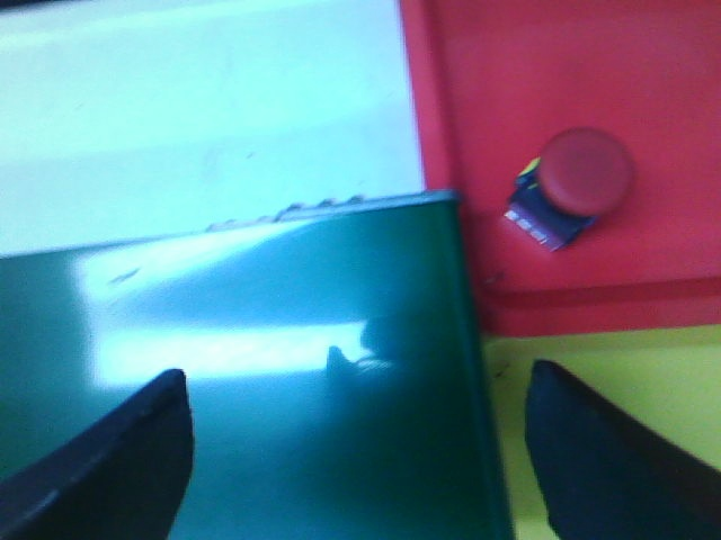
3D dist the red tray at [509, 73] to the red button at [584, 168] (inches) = 4.6
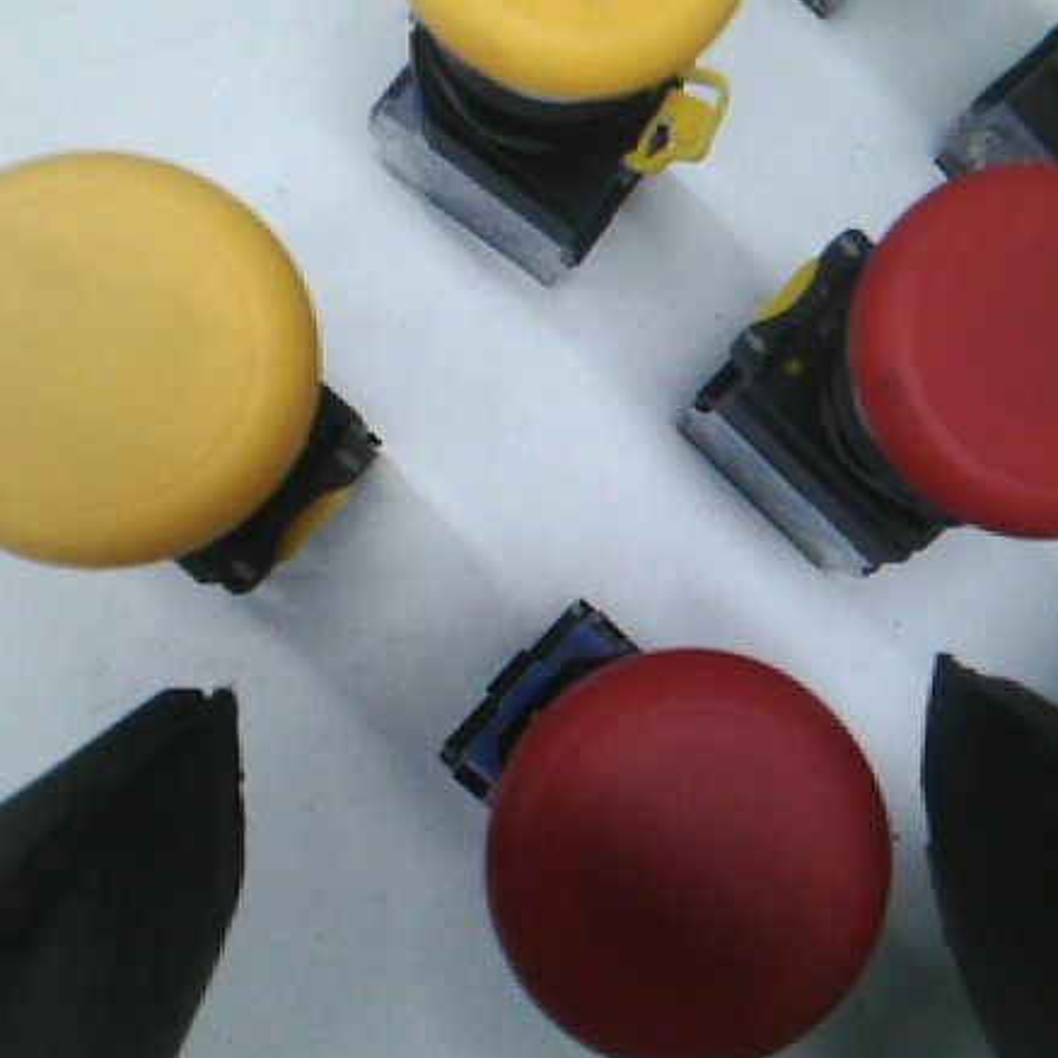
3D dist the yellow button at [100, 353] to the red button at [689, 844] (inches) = 2.7
